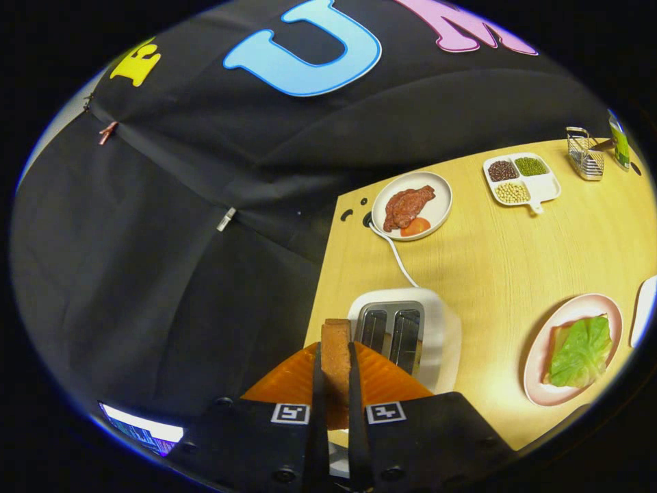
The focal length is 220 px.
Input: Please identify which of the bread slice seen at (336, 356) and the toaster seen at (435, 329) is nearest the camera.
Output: The bread slice.
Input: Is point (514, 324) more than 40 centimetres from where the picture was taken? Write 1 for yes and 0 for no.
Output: 0
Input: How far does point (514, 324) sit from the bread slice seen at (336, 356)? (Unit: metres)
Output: 0.317 metres.
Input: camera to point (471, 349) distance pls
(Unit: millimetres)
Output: 268 millimetres.
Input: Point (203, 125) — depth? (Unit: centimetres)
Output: 50.6 centimetres.
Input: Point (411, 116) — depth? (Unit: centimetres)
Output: 43.2 centimetres.
